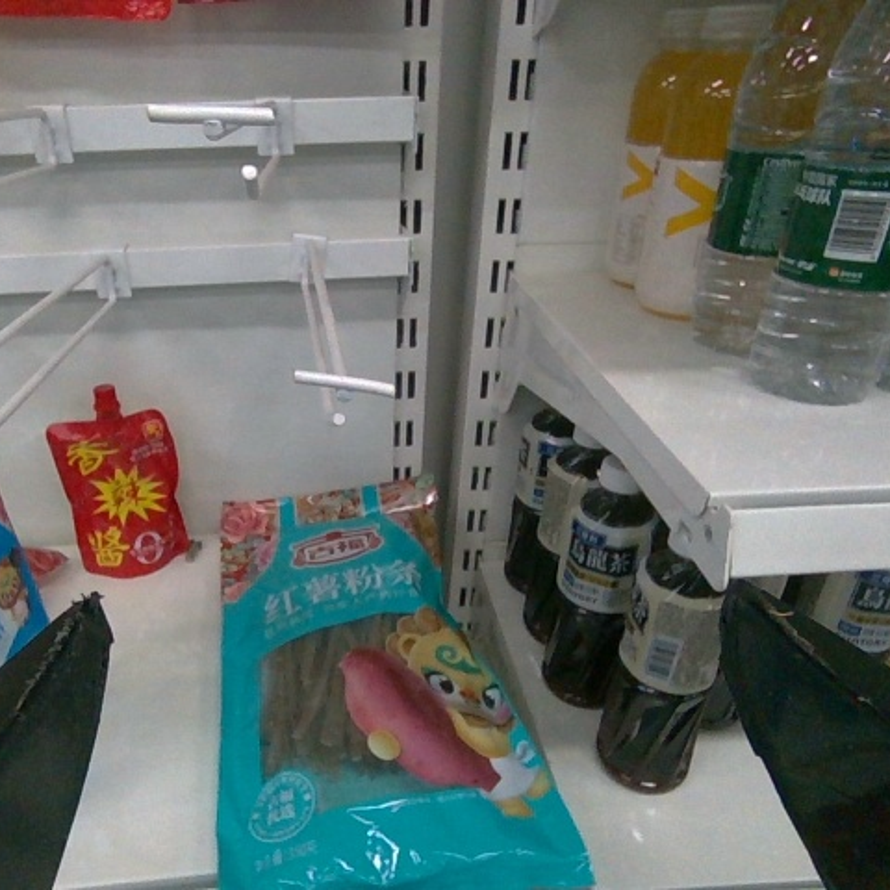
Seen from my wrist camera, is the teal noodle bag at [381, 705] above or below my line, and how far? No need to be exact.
down 0.30 m
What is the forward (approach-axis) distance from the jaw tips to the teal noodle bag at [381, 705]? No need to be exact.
0.25 m
